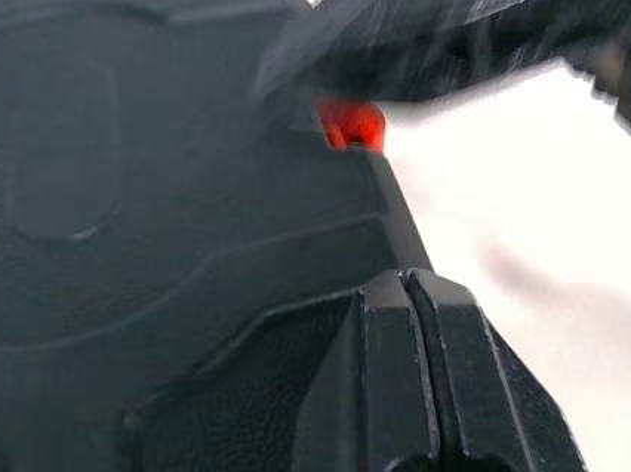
1. From this vantage point, how far off is the spot at (492, 431)? Measure in centimetres. Digits only.
5.8
2. From this vantage point, how far off is the spot at (319, 58)? Measure in centimetres. Digits only.
10.4
3. From this vantage point, how far off is the spot at (501, 215)? Measure in centimetres. Digits only.
19.1
4. From this vantage point, how far off is the spot at (600, 308)? Measure in centimetres. Digits only.
16.8
5. From this vantage point, how far off is the spot at (550, 327)? Measure in centimetres. Digits only.
16.4
6. From this vantage point, how far off is the spot at (354, 55)? Measure in centimetres. Digits only.
10.0
7. How much is the distance from the spot at (319, 58) to the spot at (600, 308)? Measure in centimetres. Digits only.
11.9
